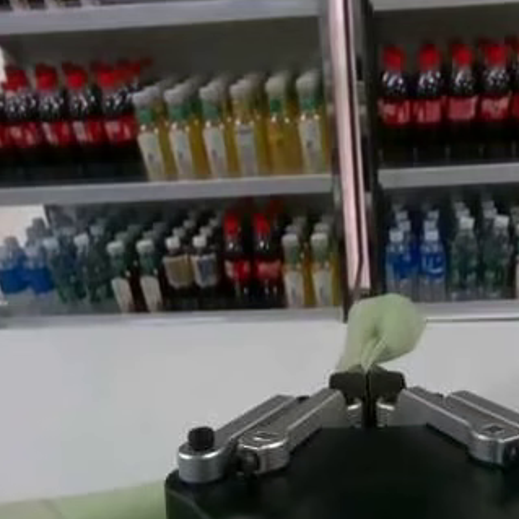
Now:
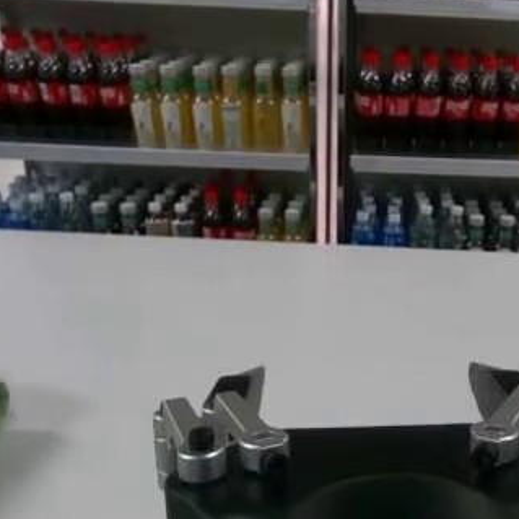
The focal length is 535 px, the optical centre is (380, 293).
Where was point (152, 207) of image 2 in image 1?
[170, 243]
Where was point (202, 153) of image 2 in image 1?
[217, 182]
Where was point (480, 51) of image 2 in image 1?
[516, 38]
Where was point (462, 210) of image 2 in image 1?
[507, 221]
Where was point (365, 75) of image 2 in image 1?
[388, 80]
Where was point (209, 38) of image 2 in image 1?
[218, 56]
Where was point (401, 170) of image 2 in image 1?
[435, 181]
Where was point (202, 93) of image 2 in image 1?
[211, 117]
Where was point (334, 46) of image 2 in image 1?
[351, 50]
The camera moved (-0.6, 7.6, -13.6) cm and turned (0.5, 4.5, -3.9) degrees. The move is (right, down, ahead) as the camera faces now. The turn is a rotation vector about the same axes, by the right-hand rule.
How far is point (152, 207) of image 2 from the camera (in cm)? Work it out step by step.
Match in image 1: (170, 243)
Lens distortion: small
With the camera's turn undone = (170, 243) rotated by (-0.5, -4.5, 3.9) degrees = (124, 230)
Parallax in x = 124 - 152 = -28 px
Pixels from centre = 124 - 380 = -256 px
Depth = (focal length * move right - pixels from centre * move ahead) / parallax = (535 * (-0.6) - (-256) * (-13.6)) / (-28) = (-321 - 3481.6) / (-28) = -3802.6 / (-28) = 135.8 cm
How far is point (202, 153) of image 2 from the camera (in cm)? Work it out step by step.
Match in image 1: (217, 182)
Lens distortion: small
With the camera's turn undone = (217, 182) rotated by (-0.5, -4.5, 3.9) degrees = (178, 171)
Parallax in x = 178 - 202 = -24 px
Pixels from centre = 178 - 380 = -202 px
Depth = (focal length * move right - pixels from centre * move ahead) / parallax = (535 * (-0.6) - (-202) * (-13.6)) / (-24) = (-321 - 2747.2) / (-24) = -3068.2 / (-24) = 127.8 cm
